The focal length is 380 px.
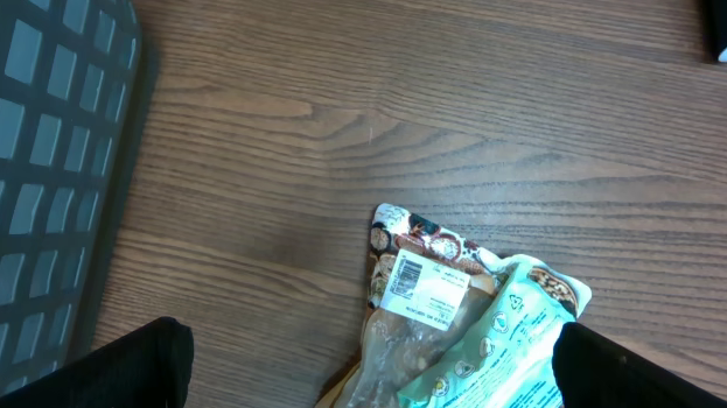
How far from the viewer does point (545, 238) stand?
27.0cm

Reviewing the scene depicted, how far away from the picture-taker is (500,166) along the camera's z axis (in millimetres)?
276

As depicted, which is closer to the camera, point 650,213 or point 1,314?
point 1,314

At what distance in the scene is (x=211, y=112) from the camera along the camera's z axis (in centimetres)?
29.3

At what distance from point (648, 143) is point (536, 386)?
191 mm

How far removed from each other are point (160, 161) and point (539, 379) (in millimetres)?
304

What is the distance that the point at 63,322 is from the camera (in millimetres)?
236

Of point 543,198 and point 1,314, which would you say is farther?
point 543,198

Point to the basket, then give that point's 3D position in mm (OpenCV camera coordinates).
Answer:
(51, 170), at (-164, -17, 200)

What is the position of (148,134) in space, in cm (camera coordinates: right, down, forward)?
(-16.6, -5.4, 29.5)

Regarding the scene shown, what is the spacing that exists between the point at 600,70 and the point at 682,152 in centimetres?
8.3

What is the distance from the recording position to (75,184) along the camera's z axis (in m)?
0.220

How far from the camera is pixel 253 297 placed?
0.280 m

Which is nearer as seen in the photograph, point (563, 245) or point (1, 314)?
point (1, 314)

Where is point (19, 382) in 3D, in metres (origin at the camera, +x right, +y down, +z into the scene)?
(-0.189, 0.099, 0.209)

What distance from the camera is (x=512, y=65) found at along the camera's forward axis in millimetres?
281

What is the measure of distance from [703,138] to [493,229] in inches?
6.53

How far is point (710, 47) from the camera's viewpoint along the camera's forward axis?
0.273 meters
